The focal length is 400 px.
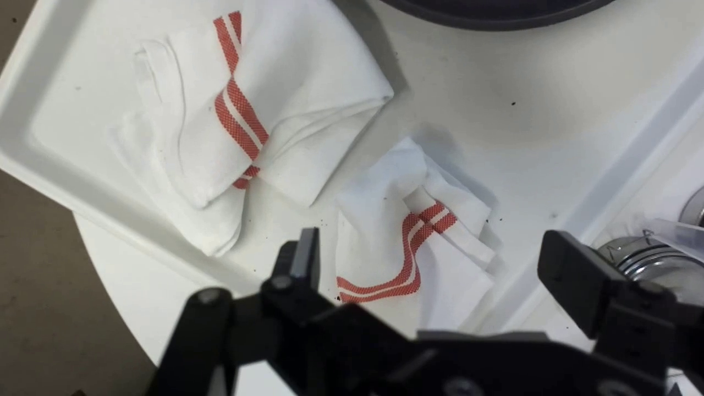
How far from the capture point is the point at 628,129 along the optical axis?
33.2 centimetres

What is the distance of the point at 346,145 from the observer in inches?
12.62

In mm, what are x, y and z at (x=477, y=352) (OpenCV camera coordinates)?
(29, 35, 93)

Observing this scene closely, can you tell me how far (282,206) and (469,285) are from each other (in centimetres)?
16.9

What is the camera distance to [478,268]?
1.080 ft

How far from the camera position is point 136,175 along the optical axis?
1.066 feet

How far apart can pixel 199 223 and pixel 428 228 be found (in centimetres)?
18.3

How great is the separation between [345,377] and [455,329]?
0.905 feet

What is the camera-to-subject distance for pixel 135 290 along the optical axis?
368mm

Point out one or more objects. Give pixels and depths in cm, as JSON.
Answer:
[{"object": "towel", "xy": [379, 237], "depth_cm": 28.5}]

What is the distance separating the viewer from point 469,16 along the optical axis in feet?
0.88

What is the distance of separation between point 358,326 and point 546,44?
0.31 meters

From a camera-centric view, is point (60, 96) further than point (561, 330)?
No

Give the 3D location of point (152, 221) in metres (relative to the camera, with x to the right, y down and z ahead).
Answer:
(-0.170, 0.020, 0.344)

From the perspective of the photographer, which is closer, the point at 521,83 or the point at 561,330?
the point at 521,83

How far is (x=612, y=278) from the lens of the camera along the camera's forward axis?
0.13m

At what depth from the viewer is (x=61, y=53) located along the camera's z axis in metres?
0.31
